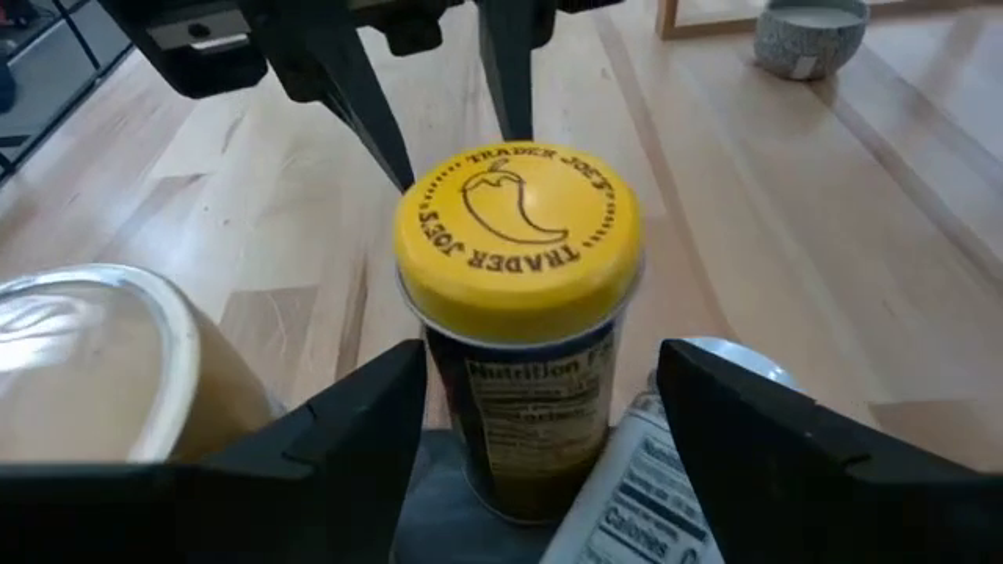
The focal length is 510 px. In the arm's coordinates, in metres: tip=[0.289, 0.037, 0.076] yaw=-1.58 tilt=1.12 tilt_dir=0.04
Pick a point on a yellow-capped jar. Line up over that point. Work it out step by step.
Yellow-capped jar: at (517, 221)
Spot straight below the gripper: (545, 368)
Gap right in the image ≈ -0.003 m
Gap up in the image ≈ 0.009 m
Image right, in the arm's axes = (cos(yaw), sin(yaw)) = (cos(-1.58), sin(-1.58)) = (-0.009, -1.000)
Image up, in the arm's axes = (-sin(yaw), cos(yaw)) = (1.000, -0.009)
Move = gap right · image right + gap up · image up = -0.003 · (-0.009, -1.000) + 0.009 · (1.000, -0.009) = (0.009, 0.003) m
New position = tip + move = (0.289, 0.037) + (0.009, 0.003) = (0.298, 0.040) m
Distance to move = √(0.009² + 0.003²) = 0.009 m
Lined up before the move (within 0.02 m)? 0.009 < 0.02, so yes
